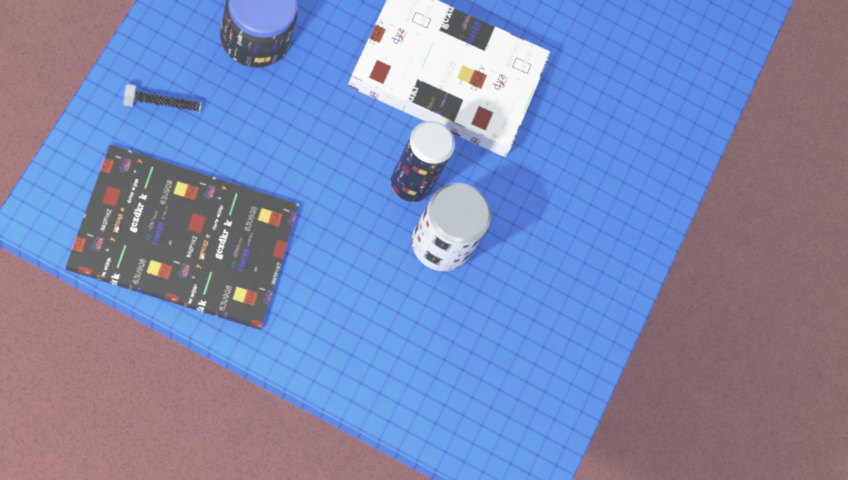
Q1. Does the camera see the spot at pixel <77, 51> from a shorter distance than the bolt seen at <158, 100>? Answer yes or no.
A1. No.

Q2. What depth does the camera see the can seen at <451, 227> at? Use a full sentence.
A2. The distance from the camera to the can seen at <451, 227> is 2.04 metres.

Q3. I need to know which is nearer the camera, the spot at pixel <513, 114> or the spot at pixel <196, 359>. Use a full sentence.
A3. In this photo, of the spot at pixel <513, 114> and the spot at pixel <196, 359>, the one closer to the camera is the spot at pixel <513, 114>.

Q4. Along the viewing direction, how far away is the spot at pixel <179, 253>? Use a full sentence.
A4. In this image, the depth of the spot at pixel <179, 253> is roughly 2.06 metres.

